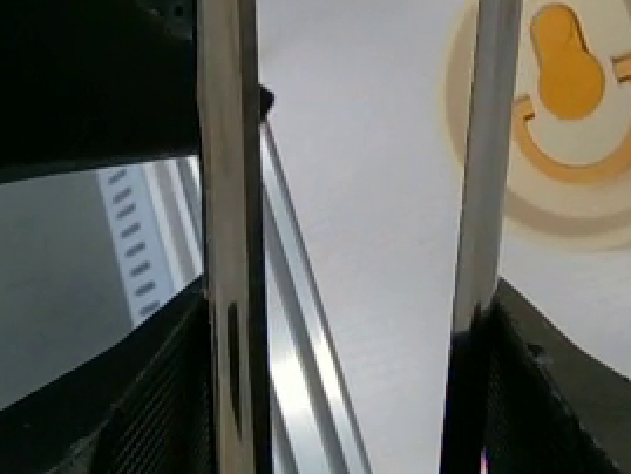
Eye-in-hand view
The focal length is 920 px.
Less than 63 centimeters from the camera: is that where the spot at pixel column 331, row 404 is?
yep
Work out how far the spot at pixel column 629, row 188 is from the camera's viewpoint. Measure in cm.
about 30.4 centimeters
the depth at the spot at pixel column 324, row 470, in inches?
about 16.7 inches
